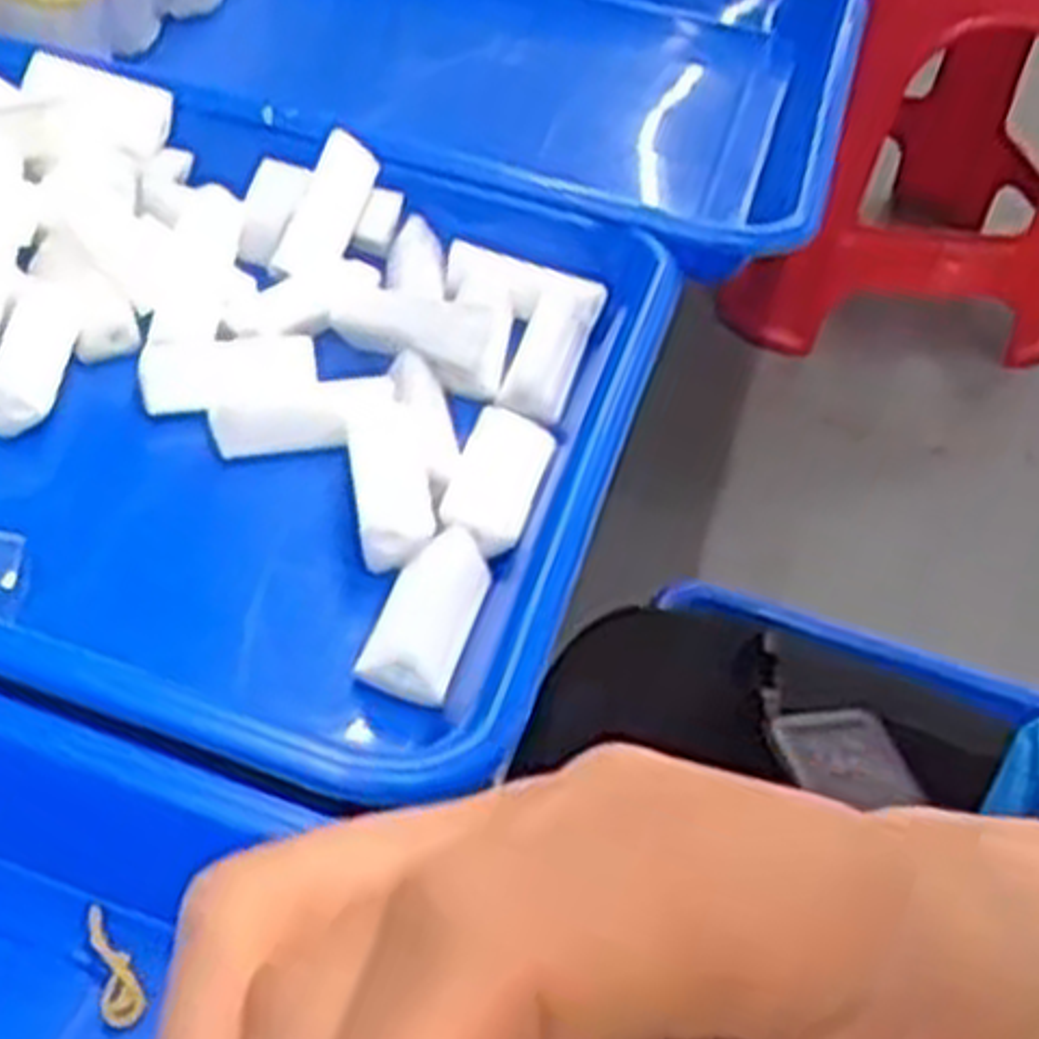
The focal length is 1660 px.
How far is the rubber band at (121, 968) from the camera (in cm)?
30.6
